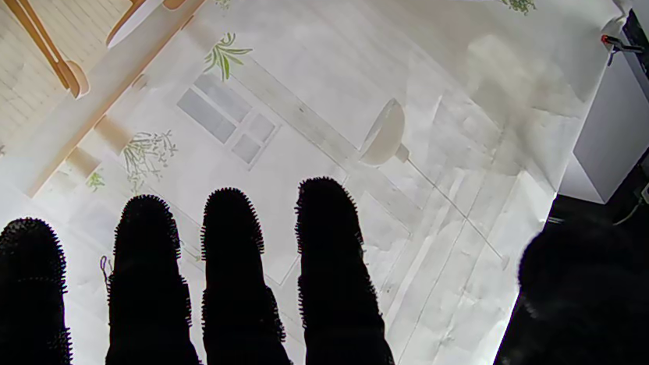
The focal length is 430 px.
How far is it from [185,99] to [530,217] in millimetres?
757

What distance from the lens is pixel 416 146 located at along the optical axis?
2.697 ft

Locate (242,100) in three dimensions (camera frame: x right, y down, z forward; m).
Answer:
(-0.131, -0.129, 0.659)

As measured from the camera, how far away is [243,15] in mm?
675

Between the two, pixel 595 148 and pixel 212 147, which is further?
pixel 595 148

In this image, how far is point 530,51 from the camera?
3.477 ft

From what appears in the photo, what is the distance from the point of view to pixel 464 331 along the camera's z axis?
0.852m

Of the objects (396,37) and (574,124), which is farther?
(574,124)

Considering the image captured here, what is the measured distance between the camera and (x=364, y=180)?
2.479ft

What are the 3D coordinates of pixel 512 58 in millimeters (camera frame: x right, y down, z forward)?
(404, -275, 1012)

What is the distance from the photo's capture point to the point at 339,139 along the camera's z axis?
738 millimetres

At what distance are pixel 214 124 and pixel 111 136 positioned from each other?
152 mm

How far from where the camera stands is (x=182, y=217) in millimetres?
594

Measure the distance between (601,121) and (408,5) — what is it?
54.56 inches

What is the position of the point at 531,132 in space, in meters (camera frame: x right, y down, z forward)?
(0.447, -0.112, 1.031)

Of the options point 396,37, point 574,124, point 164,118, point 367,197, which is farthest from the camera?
point 574,124

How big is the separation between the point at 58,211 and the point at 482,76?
32.80 inches

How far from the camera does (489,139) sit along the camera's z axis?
93.2 cm

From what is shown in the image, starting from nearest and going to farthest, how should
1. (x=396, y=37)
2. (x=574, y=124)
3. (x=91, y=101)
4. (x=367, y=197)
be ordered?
(x=91, y=101)
(x=367, y=197)
(x=396, y=37)
(x=574, y=124)

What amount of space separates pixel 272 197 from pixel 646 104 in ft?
6.635

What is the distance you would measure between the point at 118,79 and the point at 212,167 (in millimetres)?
185

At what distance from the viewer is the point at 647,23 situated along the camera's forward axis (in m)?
1.811

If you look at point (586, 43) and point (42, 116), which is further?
point (586, 43)
